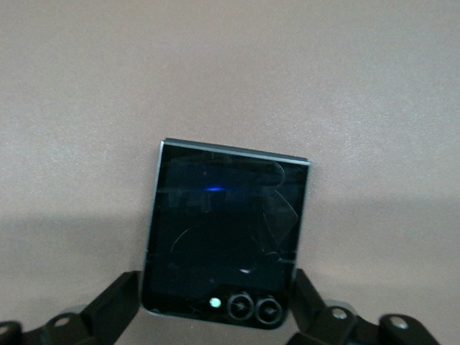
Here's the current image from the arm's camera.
For a two-finger grasp, how wide is the phone? Tell me briefly.
The phone: about 2.7 inches.
